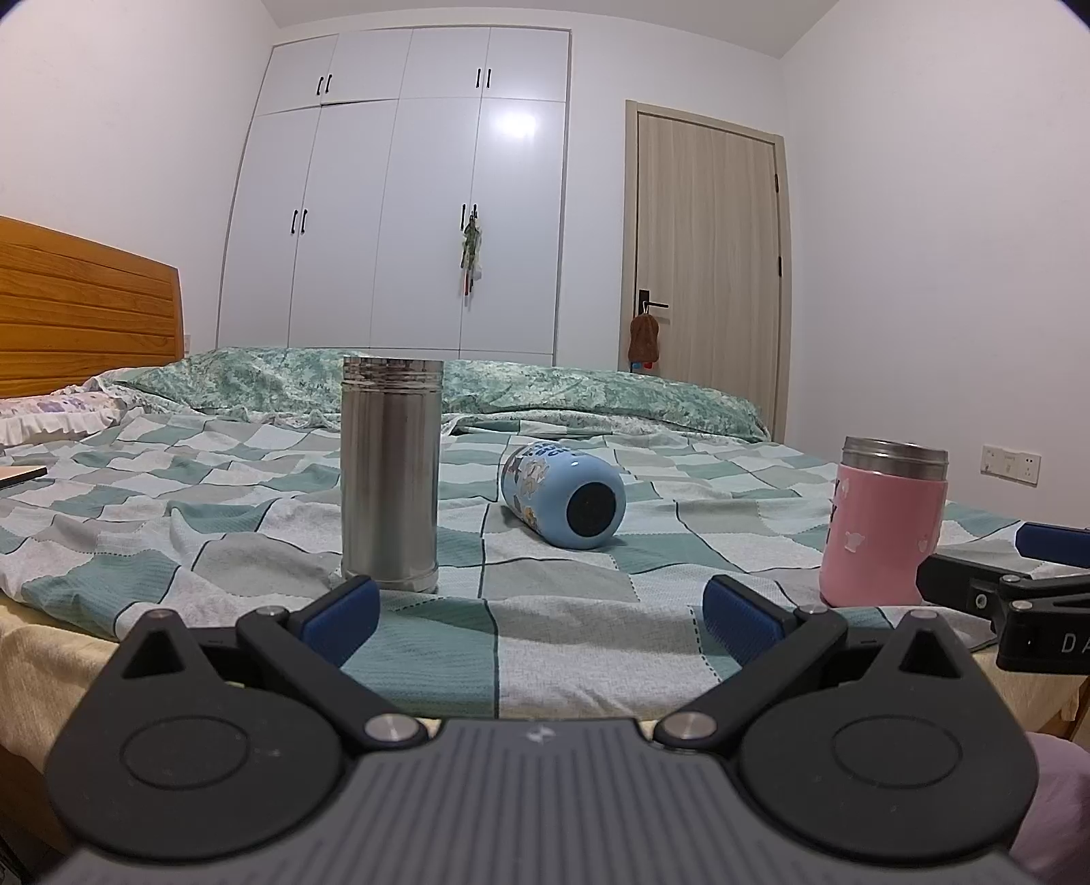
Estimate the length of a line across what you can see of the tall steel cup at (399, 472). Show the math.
True span ≈ 6.1 cm
Opposite edges: (340, 471), (439, 474)
Apparent span = √((439 − 340)² + (474 − 471)²) = 99 px
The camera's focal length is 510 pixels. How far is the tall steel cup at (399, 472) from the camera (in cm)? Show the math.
Distance from the camera = focal length × true span / apparent span = 510 × 6.1 / 99 = 31.4 cm
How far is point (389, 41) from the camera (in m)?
2.051
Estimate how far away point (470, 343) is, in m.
2.338
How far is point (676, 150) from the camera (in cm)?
227.3
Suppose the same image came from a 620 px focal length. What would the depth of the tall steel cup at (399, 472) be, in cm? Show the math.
Distance from the camera = focal length × true span / apparent span = 620 × 6.1 / 99 = 38.2 cm
